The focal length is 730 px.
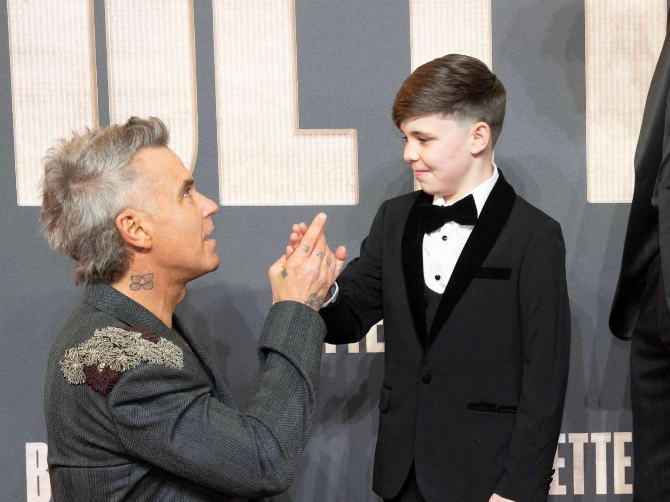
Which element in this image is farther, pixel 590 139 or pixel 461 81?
pixel 590 139

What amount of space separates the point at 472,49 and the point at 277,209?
807 mm

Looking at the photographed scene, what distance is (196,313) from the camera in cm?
241

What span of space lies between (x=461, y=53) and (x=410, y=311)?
1.00 m

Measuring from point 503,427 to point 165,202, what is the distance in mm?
913

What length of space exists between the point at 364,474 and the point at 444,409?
821 millimetres

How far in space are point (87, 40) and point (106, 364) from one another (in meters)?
1.45

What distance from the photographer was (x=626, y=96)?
2.40m

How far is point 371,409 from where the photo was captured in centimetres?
244

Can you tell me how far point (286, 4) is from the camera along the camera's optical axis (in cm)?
234

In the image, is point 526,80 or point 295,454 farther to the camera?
point 526,80

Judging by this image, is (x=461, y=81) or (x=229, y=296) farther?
(x=229, y=296)

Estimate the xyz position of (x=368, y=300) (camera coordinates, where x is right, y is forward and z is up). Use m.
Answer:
(0.09, 1.93, -0.13)

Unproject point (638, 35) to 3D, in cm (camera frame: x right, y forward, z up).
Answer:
(97, 240, 69)

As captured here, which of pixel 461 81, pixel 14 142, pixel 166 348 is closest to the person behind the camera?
pixel 166 348

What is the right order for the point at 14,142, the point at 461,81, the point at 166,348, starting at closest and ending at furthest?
the point at 166,348, the point at 461,81, the point at 14,142

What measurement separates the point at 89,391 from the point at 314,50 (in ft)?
4.77

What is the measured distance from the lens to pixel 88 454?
129 centimetres

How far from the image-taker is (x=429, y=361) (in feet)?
5.71

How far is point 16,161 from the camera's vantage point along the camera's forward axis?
232cm

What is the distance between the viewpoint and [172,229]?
145 centimetres

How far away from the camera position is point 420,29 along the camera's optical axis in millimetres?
2356

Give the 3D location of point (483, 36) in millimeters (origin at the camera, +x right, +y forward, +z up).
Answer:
(473, 2366, 688)
